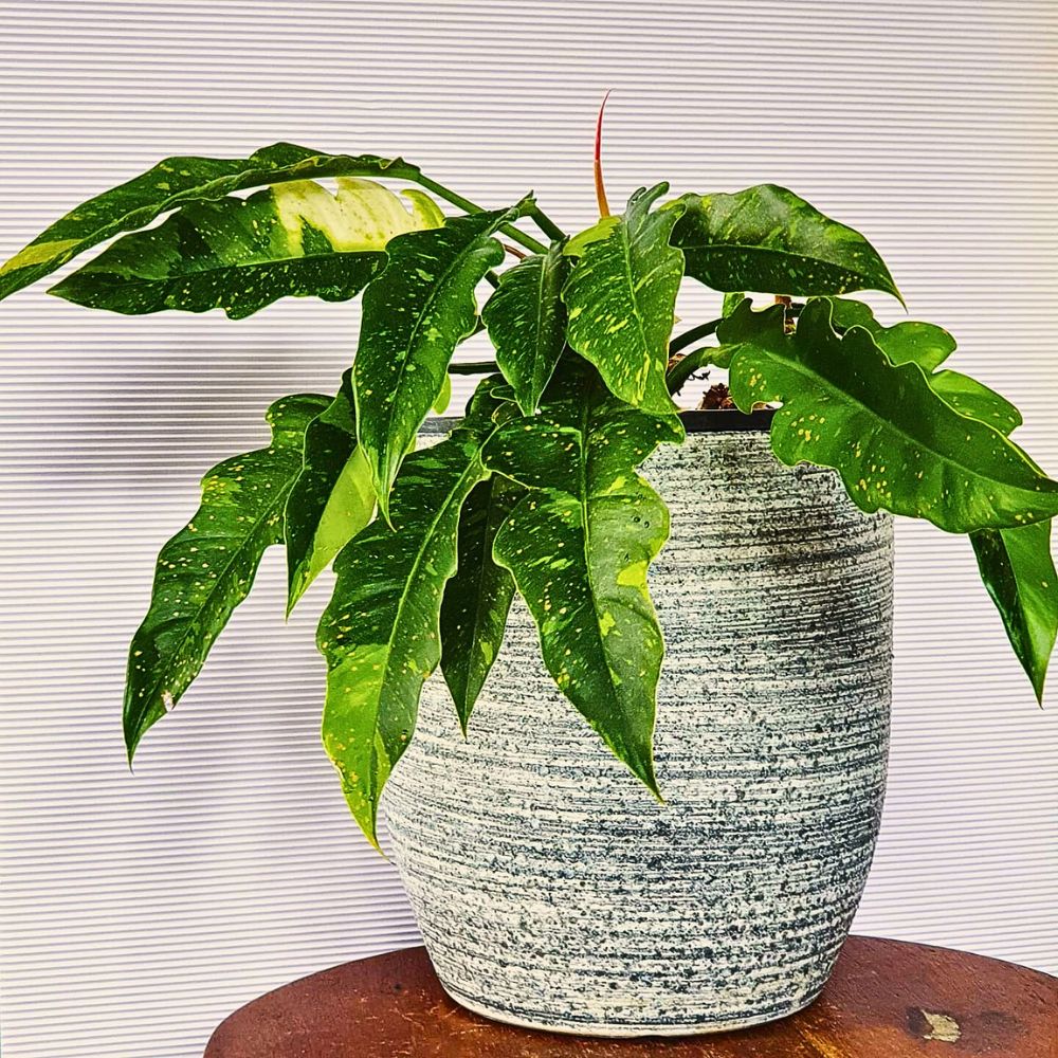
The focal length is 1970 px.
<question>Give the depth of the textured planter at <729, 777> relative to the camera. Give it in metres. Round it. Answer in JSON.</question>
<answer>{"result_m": 0.83}</answer>
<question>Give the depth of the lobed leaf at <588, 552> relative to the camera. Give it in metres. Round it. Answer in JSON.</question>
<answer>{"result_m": 0.75}</answer>
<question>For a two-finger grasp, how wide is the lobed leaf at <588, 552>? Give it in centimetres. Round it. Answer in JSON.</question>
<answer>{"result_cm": 6}</answer>
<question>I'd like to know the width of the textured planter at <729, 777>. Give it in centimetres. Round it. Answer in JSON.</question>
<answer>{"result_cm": 18}</answer>
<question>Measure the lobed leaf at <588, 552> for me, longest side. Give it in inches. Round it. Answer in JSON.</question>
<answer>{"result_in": 6}</answer>
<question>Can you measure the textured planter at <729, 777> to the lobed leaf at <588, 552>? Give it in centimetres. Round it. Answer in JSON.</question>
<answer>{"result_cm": 14}</answer>
